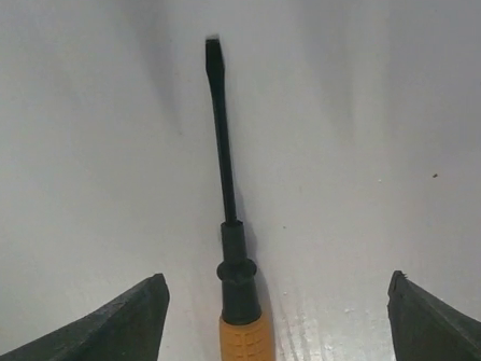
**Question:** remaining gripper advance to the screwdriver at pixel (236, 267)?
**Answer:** 28 millimeters

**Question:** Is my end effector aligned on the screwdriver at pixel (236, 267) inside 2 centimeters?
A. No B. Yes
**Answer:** A. No

